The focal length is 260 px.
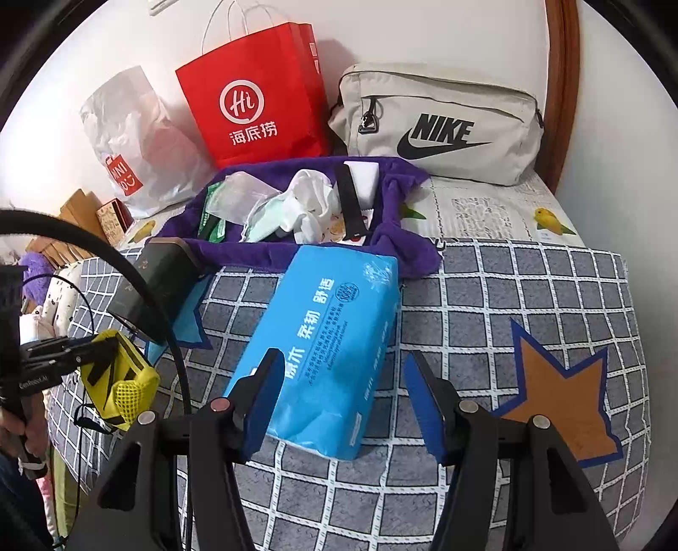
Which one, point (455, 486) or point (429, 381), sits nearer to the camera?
point (455, 486)

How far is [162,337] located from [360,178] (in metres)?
0.31

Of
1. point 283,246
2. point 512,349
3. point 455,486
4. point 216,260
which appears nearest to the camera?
point 455,486

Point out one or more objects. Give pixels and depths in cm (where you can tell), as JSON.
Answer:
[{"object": "green packet", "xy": [214, 216], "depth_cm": 34.6}, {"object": "checked grey bedcover", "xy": [509, 288], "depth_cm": 22.4}, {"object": "black strap", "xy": [352, 204], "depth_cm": 29.4}, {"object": "blue tissue pack", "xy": [331, 339], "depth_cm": 16.2}, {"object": "white Miniso plastic bag", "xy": [127, 140]}, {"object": "beige Nike bag", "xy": [437, 123], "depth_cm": 30.2}]

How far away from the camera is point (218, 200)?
1.110 feet

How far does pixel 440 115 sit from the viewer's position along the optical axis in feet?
0.97

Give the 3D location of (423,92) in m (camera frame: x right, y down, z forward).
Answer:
(0.114, -0.286, 0.288)

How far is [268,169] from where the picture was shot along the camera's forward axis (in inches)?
15.84

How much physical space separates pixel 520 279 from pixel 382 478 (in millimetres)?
226

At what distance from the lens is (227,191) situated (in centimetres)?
33.9

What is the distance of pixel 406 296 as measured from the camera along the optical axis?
0.786 feet

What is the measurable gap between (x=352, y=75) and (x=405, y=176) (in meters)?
0.20

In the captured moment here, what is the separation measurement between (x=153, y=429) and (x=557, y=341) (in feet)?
0.96

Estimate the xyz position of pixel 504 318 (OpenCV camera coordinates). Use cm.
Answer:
(14.9, 2.8, 21.0)

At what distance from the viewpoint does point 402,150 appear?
0.34 metres

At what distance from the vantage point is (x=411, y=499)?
0.13m

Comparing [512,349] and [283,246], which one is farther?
[283,246]

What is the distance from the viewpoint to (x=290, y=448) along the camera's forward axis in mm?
170
